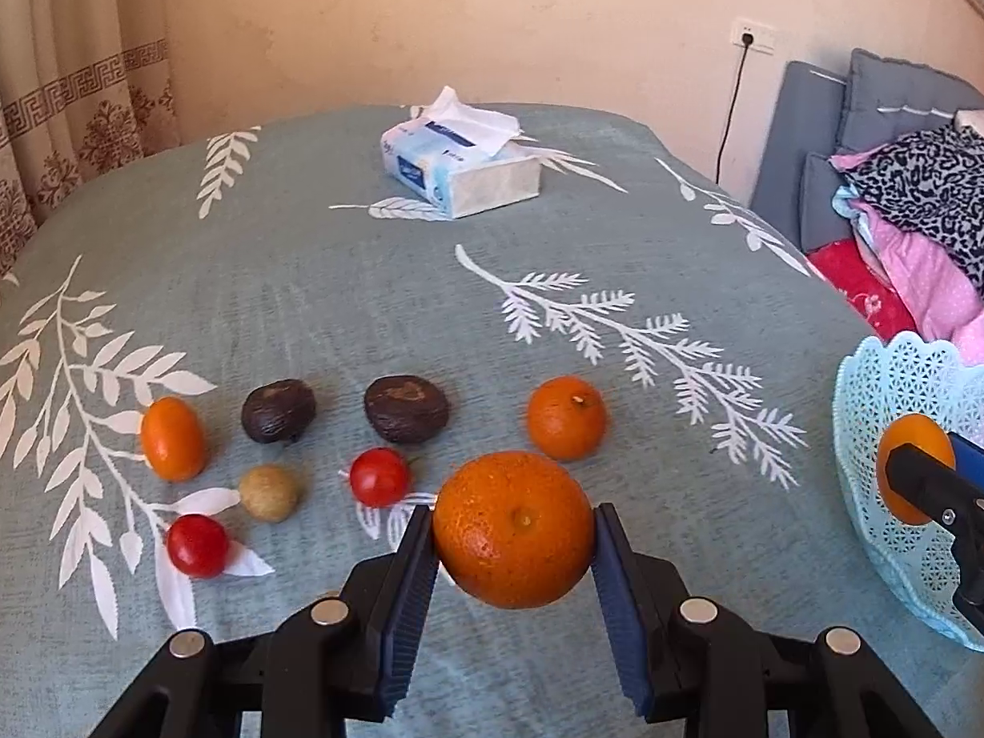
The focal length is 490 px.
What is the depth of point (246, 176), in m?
0.409
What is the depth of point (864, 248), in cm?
115.3
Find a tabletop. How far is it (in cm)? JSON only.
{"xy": [327, 313], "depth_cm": 29.7}
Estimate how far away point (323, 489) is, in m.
0.216
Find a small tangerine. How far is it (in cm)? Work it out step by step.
Position in the image: (568, 417)
Edges: (553, 379), (580, 459)
Size in pixels = sqrt((580 - 553)^2 + (459 - 379)^2) = 84 px
Real size ≈ 4.0 cm
Depth = focal length * real size / size in pixels = 490 * 4.0 / 84 = 23.3 cm
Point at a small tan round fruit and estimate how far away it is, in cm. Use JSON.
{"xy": [269, 493], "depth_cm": 19.0}
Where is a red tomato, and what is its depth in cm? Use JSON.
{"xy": [379, 477], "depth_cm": 20.2}
